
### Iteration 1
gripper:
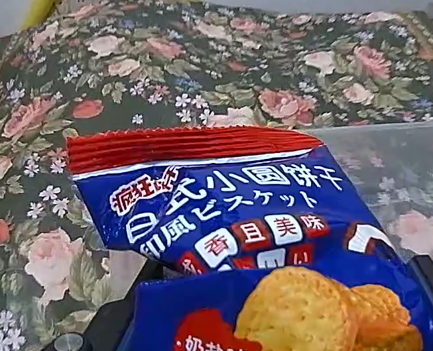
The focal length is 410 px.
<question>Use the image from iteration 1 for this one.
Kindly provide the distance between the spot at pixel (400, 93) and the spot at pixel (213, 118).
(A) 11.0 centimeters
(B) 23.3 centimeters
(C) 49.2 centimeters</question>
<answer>(B) 23.3 centimeters</answer>

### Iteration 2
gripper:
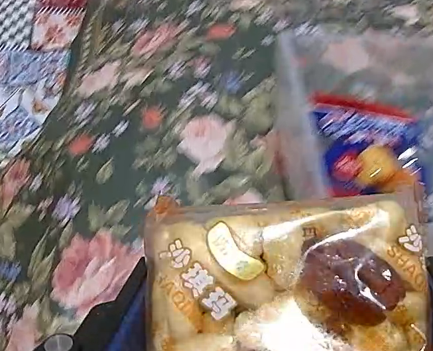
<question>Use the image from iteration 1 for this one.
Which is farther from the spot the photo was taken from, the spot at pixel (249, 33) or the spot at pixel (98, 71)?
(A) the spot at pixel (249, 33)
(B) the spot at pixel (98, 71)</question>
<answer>(A) the spot at pixel (249, 33)</answer>
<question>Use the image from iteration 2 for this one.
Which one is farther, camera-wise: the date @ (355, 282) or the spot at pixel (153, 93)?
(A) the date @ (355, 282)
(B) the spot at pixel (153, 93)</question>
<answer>(B) the spot at pixel (153, 93)</answer>

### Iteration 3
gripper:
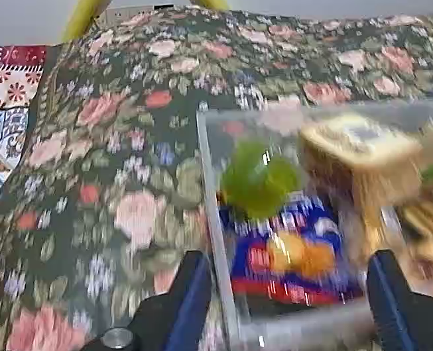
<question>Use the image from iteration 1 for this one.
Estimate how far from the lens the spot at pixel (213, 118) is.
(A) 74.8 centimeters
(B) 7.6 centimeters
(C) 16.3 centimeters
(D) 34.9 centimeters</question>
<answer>(D) 34.9 centimeters</answer>
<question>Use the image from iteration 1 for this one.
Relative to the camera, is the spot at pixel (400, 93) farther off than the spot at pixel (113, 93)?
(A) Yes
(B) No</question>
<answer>(A) Yes</answer>
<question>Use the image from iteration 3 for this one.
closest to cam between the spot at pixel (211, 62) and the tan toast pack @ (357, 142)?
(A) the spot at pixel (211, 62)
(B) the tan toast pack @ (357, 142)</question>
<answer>(B) the tan toast pack @ (357, 142)</answer>
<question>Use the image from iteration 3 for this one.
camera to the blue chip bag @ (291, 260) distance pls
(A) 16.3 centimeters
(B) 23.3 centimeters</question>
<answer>(B) 23.3 centimeters</answer>
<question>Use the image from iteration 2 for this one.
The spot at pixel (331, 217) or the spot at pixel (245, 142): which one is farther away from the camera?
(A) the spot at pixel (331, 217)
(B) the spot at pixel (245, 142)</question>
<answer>(B) the spot at pixel (245, 142)</answer>
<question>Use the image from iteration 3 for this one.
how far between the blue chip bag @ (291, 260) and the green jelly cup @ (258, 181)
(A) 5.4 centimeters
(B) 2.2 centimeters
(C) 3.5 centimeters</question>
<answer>(A) 5.4 centimeters</answer>
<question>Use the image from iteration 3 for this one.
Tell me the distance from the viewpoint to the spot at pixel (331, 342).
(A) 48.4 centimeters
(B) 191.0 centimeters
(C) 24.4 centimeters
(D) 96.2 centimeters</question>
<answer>(C) 24.4 centimeters</answer>
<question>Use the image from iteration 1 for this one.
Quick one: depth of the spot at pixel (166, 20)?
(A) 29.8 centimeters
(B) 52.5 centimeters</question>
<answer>(B) 52.5 centimeters</answer>
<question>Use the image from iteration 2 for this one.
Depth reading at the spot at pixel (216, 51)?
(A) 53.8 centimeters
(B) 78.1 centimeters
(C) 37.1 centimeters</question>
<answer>(C) 37.1 centimeters</answer>
